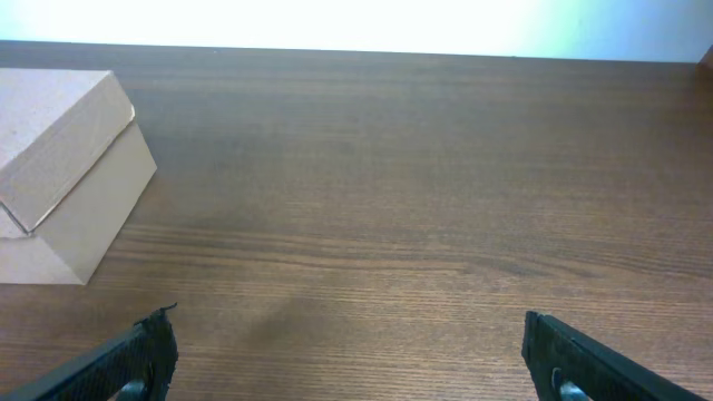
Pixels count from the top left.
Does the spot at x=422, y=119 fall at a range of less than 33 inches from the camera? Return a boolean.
True

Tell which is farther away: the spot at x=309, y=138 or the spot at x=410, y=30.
The spot at x=410, y=30.

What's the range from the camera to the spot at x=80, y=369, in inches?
2.5 inches.

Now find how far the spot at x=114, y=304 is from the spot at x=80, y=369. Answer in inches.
8.7 inches.

